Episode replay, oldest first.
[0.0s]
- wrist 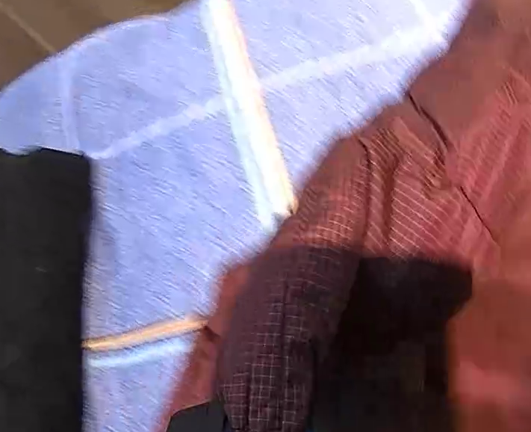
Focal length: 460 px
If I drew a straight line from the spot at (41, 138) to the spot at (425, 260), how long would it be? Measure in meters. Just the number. 0.343
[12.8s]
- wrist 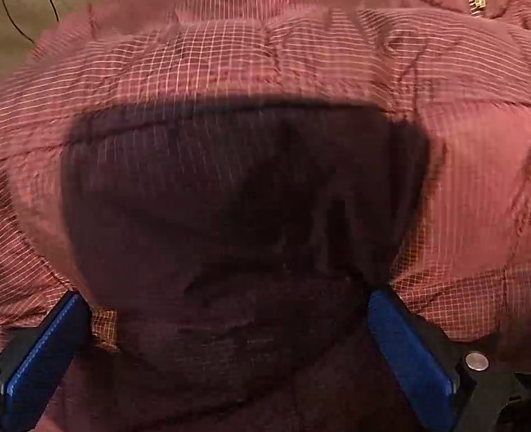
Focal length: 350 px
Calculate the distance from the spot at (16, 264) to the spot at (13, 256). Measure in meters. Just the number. 0.004
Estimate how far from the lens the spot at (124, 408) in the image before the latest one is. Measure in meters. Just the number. 0.267
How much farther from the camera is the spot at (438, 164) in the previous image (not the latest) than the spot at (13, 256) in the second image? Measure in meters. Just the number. 0.085
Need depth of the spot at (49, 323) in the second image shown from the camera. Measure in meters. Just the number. 0.083
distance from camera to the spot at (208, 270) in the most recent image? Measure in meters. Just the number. 0.103
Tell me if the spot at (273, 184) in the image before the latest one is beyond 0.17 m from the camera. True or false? true
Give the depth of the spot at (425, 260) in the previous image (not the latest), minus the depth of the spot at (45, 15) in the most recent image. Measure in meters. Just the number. -0.389
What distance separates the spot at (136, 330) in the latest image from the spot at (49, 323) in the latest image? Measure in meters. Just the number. 0.033
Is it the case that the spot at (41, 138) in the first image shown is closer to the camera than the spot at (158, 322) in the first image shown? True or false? false
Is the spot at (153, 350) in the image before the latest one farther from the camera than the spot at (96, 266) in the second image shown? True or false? true
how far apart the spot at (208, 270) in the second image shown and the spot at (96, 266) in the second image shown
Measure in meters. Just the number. 0.040
